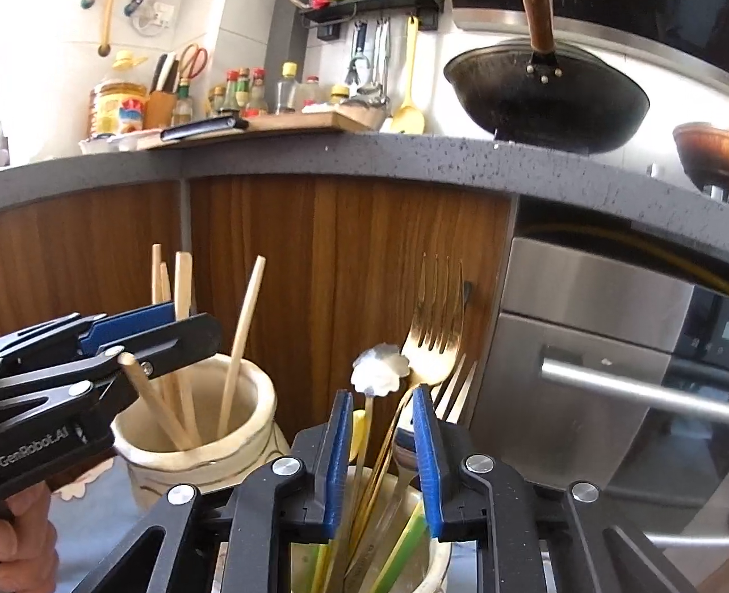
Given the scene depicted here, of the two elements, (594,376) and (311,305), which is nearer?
(594,376)

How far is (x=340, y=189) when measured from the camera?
371mm

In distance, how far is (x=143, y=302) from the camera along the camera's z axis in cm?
46.3

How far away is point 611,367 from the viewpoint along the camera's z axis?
0.933ft

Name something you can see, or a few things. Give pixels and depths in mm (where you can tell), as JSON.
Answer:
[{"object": "flower-ended utensil", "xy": [379, 376], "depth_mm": 154}, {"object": "light blue cloth", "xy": [95, 512]}]

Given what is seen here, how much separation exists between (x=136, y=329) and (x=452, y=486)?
150mm

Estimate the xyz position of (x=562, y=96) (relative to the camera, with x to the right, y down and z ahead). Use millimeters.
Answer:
(258, -271, 355)

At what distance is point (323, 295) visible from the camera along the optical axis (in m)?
0.421

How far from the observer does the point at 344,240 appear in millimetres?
387

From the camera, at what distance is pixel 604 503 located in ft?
0.183

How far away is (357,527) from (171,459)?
0.289ft

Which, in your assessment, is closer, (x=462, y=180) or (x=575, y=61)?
(x=462, y=180)

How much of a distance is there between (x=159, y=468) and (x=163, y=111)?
93.4cm

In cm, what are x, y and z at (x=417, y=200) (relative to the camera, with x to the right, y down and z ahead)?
(5.2, -9.5, 33.7)

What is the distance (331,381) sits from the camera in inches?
17.88

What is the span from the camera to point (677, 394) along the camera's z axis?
0.220 m

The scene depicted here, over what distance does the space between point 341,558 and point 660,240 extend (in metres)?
0.463

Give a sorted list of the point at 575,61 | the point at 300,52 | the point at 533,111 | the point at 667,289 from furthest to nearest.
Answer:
the point at 300,52
the point at 533,111
the point at 575,61
the point at 667,289
